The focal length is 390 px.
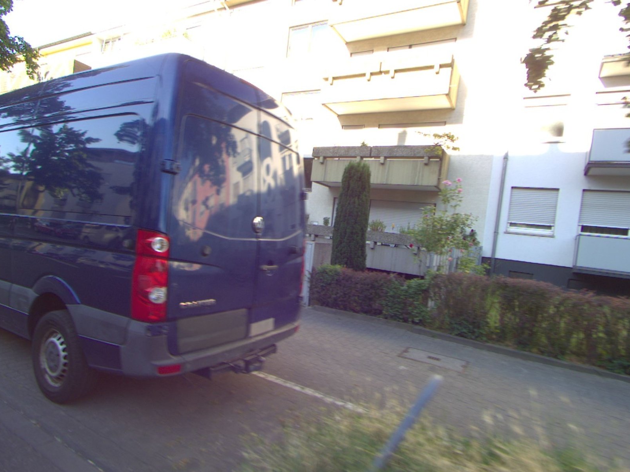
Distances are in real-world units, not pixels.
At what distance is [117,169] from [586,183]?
13.1 meters

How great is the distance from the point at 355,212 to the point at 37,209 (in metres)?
7.79

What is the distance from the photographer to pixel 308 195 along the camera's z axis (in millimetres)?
3953

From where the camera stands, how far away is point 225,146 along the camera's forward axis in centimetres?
281

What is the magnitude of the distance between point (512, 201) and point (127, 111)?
12.7m

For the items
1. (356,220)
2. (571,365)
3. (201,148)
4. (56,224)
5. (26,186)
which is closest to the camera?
(201,148)

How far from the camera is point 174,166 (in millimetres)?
2461

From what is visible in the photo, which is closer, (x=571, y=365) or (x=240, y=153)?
(x=240, y=153)

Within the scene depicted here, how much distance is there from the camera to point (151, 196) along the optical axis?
2418 millimetres

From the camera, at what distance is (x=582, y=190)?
11.8 meters

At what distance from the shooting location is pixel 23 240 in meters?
3.16

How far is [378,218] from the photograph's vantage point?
14.8 meters

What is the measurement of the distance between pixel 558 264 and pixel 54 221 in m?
13.0

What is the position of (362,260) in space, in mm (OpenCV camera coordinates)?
(1222, 623, 10257)

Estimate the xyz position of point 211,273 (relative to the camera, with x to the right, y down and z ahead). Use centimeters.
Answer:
(-73, 25, 270)

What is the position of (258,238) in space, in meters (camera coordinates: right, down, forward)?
(-0.46, 0.02, 3.12)

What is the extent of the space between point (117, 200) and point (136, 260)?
45cm

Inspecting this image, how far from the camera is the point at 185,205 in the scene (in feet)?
8.33

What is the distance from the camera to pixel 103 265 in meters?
2.60

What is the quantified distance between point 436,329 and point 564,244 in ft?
25.3

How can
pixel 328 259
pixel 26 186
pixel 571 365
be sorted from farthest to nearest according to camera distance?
pixel 328 259
pixel 571 365
pixel 26 186

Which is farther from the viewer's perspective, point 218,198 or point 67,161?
point 67,161

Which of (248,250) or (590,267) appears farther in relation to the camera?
(590,267)
